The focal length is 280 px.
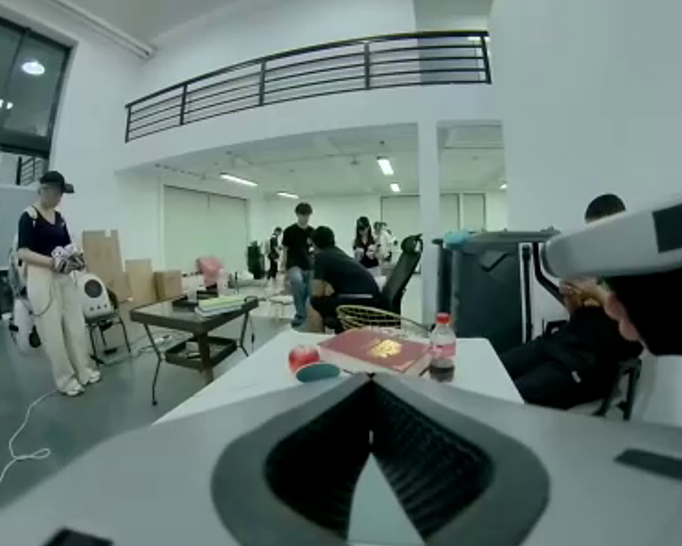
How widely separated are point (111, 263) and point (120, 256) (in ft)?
0.750

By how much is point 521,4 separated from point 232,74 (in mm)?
3943

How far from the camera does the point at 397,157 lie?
14.688 ft

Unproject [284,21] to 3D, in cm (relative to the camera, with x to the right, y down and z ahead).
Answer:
(-97.5, -384.4, 324.8)

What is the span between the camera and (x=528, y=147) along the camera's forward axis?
1.962 meters

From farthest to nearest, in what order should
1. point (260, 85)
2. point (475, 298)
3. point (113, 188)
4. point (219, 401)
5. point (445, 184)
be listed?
point (445, 184) → point (113, 188) → point (260, 85) → point (475, 298) → point (219, 401)

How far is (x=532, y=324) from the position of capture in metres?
1.348

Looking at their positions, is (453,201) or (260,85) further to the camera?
(453,201)

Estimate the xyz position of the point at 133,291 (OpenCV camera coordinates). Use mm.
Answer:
(-3942, 436, 4710)

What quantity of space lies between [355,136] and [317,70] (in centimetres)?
106.5

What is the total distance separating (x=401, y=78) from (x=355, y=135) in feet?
3.246

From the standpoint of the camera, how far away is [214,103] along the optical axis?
363.5cm

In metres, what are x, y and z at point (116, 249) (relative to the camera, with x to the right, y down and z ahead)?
(-3.948, -0.315, 4.212)

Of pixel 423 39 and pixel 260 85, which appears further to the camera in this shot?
pixel 260 85

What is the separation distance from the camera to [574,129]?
4.012ft

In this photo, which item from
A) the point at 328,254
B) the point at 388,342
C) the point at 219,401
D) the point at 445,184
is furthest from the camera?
the point at 445,184

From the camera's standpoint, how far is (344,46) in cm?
298.8

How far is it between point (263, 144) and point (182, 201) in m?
3.257

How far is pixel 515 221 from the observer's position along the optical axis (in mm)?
2453

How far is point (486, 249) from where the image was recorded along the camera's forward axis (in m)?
1.373

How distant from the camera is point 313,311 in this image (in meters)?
2.189

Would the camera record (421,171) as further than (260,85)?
No

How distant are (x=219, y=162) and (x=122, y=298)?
307.1 cm
